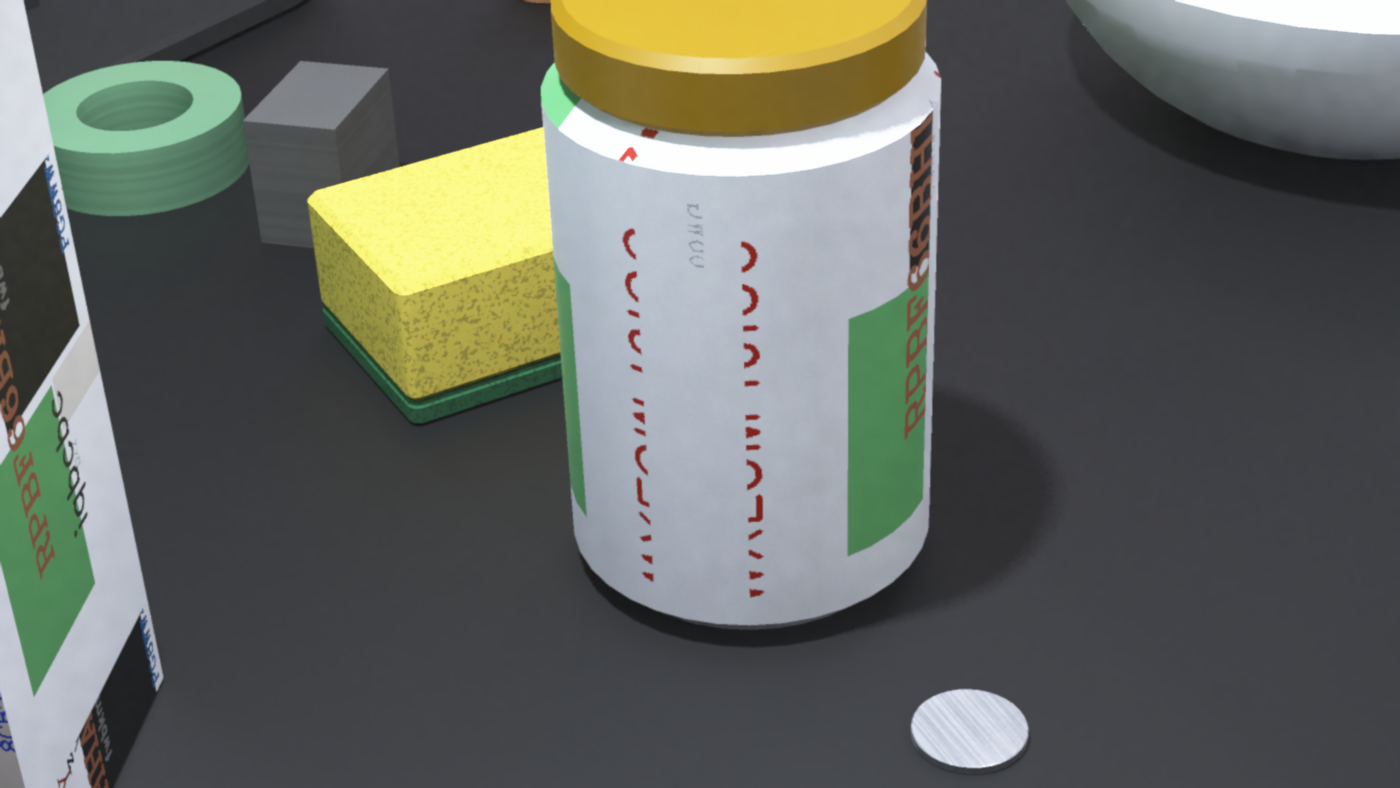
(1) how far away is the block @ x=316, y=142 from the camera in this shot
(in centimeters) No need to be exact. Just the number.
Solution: 58
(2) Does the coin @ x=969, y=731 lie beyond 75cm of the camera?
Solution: No.
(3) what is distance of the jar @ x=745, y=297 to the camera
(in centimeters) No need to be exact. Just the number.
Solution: 41
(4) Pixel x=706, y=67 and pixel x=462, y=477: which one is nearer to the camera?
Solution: pixel x=706, y=67
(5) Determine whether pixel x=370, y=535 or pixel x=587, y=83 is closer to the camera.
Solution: pixel x=587, y=83
